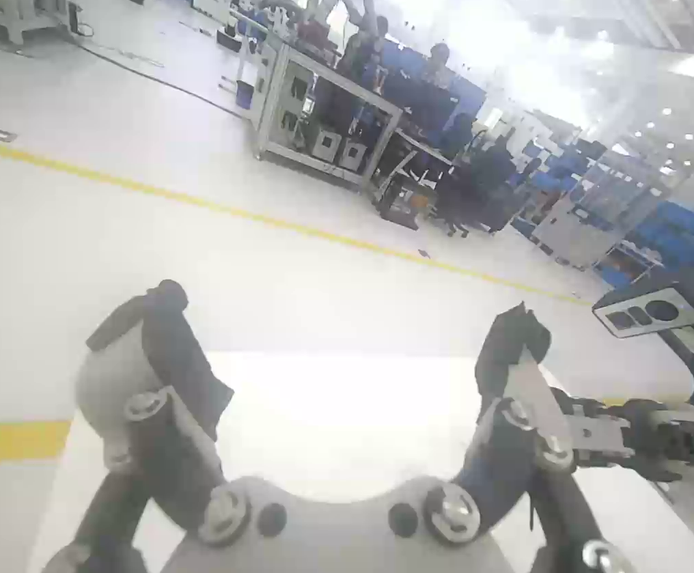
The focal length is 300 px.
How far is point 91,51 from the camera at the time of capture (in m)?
3.191

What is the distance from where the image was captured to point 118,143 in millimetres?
2108

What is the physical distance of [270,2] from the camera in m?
3.650

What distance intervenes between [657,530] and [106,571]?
2.815 ft

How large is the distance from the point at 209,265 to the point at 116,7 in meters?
5.551

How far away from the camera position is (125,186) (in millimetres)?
1789

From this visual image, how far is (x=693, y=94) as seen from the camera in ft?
15.189

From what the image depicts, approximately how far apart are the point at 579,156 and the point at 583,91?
1.207 m

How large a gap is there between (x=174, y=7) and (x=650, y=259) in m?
9.493

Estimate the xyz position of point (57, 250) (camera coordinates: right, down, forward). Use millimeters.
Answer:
(-1215, -144, 1282)

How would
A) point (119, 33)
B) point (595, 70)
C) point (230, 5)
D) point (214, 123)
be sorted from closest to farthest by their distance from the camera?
1. point (214, 123)
2. point (119, 33)
3. point (595, 70)
4. point (230, 5)

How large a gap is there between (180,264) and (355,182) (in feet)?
7.039

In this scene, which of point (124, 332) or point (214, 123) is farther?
point (214, 123)

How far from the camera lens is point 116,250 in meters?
1.396

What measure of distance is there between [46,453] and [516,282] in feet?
12.214

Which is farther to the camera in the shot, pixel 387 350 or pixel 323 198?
pixel 323 198

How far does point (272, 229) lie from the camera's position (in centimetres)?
209.4

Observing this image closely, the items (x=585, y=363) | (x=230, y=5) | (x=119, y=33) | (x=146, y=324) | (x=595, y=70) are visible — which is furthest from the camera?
(x=230, y=5)

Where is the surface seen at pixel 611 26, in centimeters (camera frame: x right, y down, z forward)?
(413.5, -404.1, 504.8)

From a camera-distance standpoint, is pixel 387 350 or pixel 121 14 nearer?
pixel 387 350

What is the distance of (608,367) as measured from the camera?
2678 mm

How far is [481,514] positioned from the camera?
2.40 inches

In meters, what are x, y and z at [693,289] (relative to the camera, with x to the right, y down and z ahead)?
(0.238, 0.003, 0.211)
